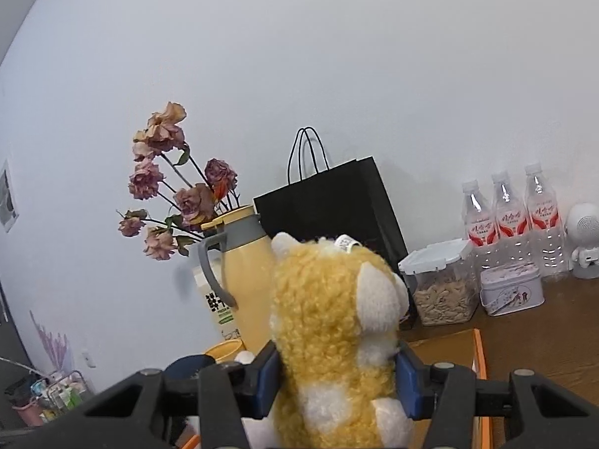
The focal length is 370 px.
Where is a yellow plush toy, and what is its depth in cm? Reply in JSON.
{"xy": [337, 305], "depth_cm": 11.3}
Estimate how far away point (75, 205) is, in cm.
116.9
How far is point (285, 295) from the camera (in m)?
0.121
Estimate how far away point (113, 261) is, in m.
1.149
